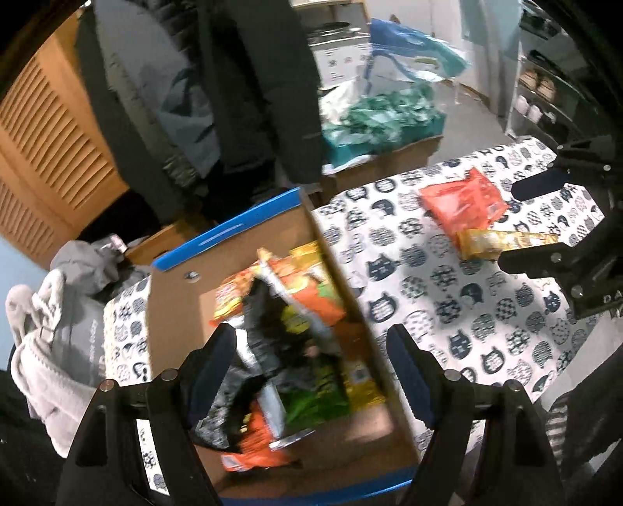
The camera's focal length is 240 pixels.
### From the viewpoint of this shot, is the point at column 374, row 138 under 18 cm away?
Nope.

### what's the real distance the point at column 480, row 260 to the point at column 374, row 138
Around 0.316 m.

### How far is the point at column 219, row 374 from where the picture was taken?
Around 0.087 m.

